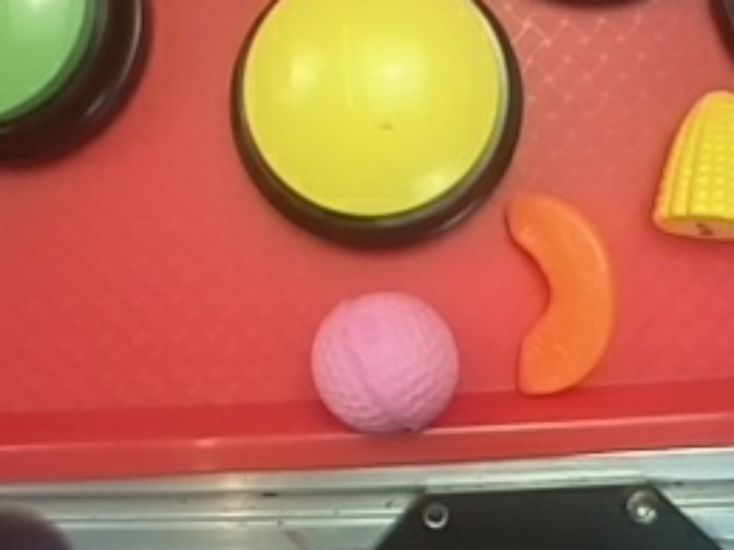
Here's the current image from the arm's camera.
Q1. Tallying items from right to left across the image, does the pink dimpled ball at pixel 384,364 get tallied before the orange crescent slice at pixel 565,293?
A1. no

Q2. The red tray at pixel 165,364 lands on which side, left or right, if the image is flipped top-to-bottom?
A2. left

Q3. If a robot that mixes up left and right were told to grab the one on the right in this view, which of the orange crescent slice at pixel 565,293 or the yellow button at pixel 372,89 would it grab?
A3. the yellow button

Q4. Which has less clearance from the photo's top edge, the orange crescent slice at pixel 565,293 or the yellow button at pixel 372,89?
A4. the yellow button

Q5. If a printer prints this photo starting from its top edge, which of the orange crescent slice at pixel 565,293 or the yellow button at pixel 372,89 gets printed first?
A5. the yellow button

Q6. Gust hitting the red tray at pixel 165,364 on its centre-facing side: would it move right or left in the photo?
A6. left

